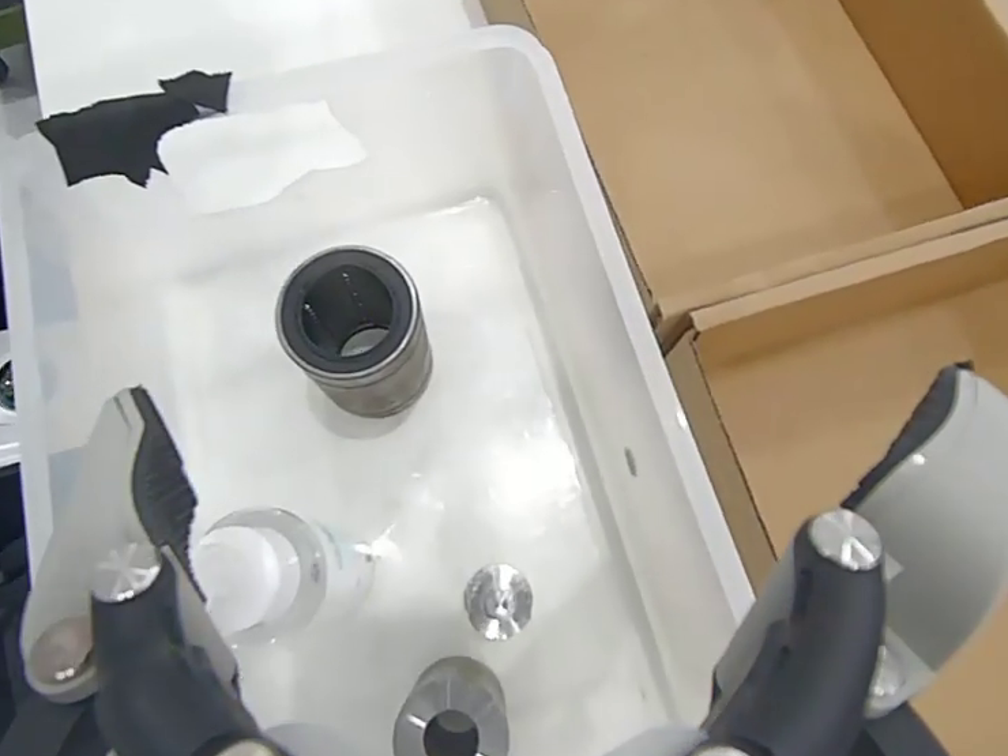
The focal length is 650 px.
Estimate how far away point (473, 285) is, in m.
0.309
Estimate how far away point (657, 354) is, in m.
0.200
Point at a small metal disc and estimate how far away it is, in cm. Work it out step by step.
Location: (497, 601)
Edge pixels: (498, 564), (498, 640)
Apparent size = 640 - 564 = 76 px
Physical size ~ 3.0 cm
Distance = focal length * physical size / apparent size = 650 * 3.0 / 76 = 25.7 cm
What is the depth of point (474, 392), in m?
0.294
